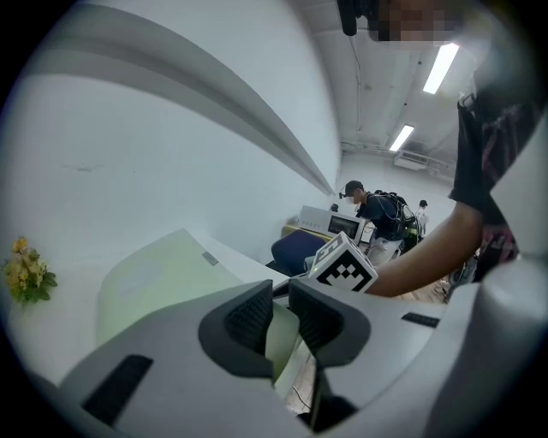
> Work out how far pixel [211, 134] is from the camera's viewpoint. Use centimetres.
48.5 centimetres
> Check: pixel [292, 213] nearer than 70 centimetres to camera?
No
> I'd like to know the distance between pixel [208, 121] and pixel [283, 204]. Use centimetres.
95.3 centimetres
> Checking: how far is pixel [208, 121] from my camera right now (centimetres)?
45.2 centimetres
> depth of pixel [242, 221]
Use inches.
32.5 inches
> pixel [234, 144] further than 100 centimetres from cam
No
